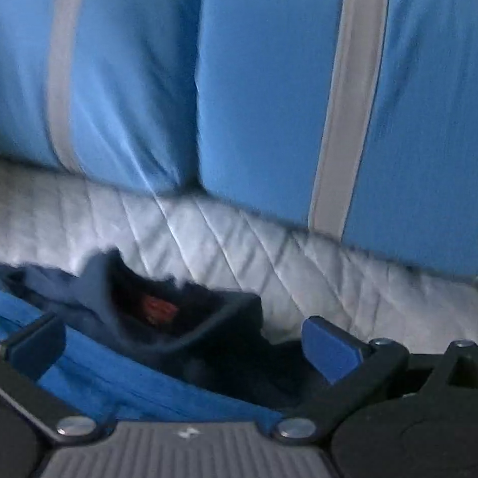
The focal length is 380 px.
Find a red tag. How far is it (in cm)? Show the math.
Position in the image: (158, 311)
Opposite edges: (141, 307), (173, 317)
Apparent span = √((173 - 141)² + (317 - 307)²) = 34 px
Physical span ≈ 3.5 cm
Distance = focal length · physical span / apparent span = 380 · 3.5 / 34 = 39.1 cm
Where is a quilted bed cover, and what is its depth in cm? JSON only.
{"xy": [4, 211], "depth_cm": 56.8}
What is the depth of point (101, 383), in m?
0.302
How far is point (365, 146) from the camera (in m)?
0.337
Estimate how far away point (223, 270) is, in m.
0.429
